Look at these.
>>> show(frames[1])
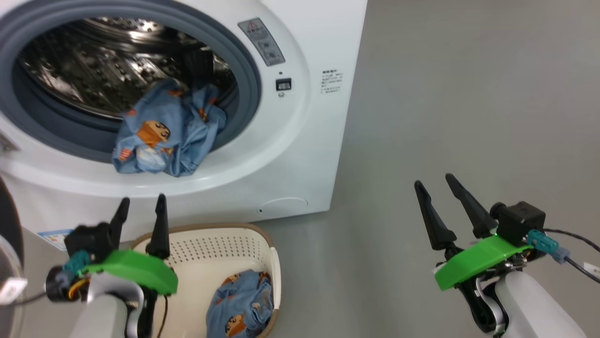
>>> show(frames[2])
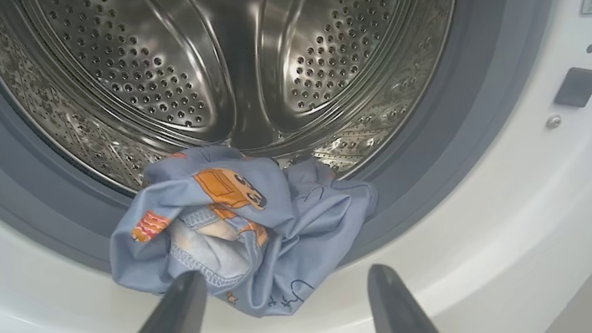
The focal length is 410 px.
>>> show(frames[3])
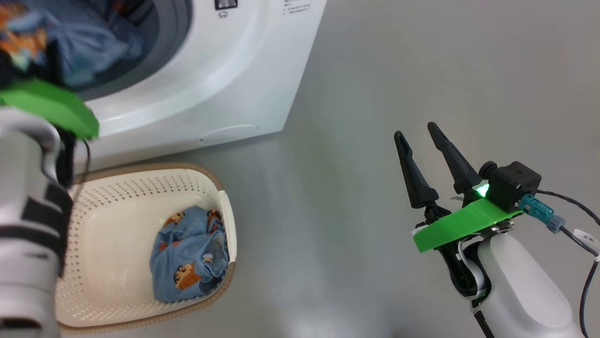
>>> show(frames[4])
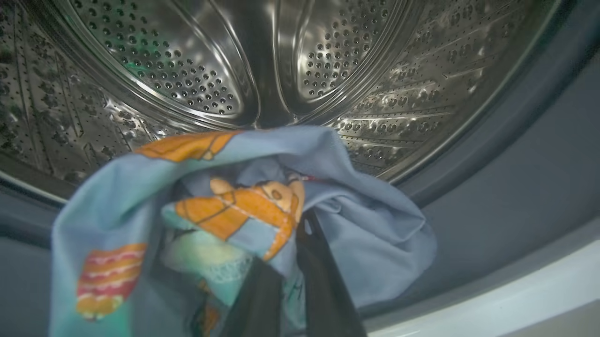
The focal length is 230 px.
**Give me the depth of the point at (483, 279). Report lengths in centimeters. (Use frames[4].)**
Around 11.6 cm

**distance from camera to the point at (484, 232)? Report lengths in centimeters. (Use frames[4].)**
Around 12.3 cm

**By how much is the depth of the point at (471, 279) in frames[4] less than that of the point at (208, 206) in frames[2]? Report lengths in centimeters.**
10.6 cm

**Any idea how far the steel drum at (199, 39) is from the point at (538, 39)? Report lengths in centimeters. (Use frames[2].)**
Around 39.1 cm

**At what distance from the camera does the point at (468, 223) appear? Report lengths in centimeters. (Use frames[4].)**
Around 13.2 cm

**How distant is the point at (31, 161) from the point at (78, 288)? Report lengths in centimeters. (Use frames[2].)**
Around 8.6 cm

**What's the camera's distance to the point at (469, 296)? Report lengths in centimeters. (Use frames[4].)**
Around 11.8 cm

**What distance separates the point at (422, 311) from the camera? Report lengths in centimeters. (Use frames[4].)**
Around 13.0 cm

